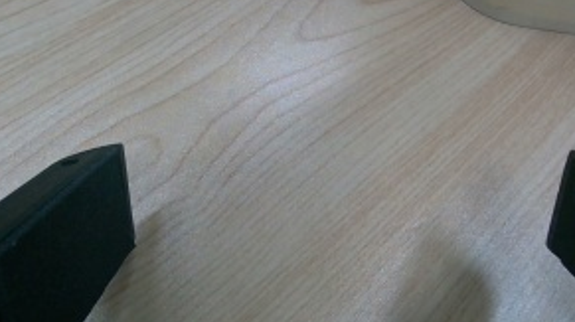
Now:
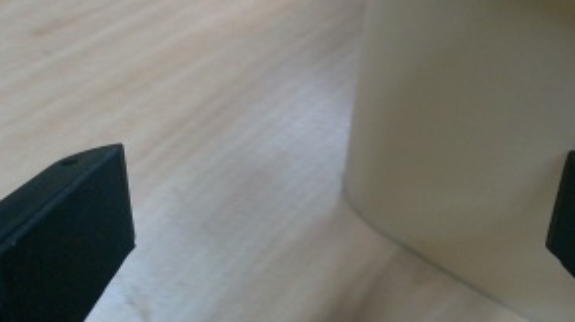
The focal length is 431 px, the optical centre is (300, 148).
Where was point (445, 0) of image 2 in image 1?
out of view
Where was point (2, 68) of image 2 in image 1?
out of view
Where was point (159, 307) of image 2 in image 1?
out of view
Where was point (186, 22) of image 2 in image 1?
out of view
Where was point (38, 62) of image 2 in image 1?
out of view
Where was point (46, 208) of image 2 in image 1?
on the gripper
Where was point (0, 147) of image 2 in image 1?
out of view
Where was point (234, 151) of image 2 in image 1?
out of view
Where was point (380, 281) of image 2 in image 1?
out of view
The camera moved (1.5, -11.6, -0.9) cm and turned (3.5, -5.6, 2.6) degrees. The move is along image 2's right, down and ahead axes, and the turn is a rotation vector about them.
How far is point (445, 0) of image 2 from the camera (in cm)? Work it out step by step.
Match in image 1: out of view, so can't triangulate
Depth ≈ 9.5 cm
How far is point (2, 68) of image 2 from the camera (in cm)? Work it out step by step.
Match in image 1: out of view, so can't triangulate
Depth ≈ 21.9 cm
